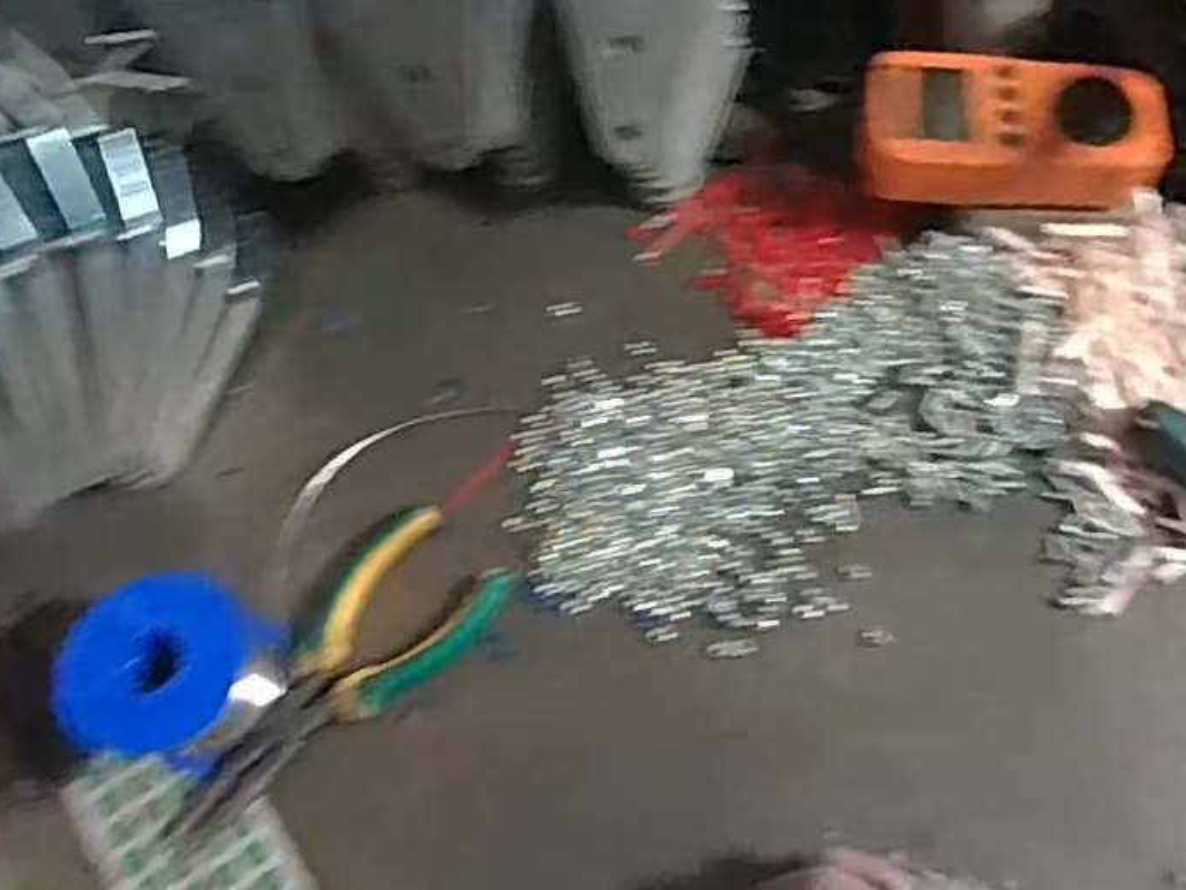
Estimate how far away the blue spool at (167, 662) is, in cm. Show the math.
Edge pixels: (50, 673), (283, 675)
Real size ≈ 8.9 cm
Apparent size = √((283 − 50)² + (675 − 673)²) = 233 px
Focal length ≈ 1010 px
Distance = focal length × real size ÷ apparent size = 1010 × 8.9 ÷ 233 = 38.6 cm
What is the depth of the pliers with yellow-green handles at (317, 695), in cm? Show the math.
Edge pixels: (164, 838), (510, 572)
Real size ≈ 17.7 cm
Apparent size = √((510 − 164)² + (838 − 572)²) = 436 px
Distance = focal length × real size ÷ apparent size = 1010 × 17.7 ÷ 436 = 41.0 cm
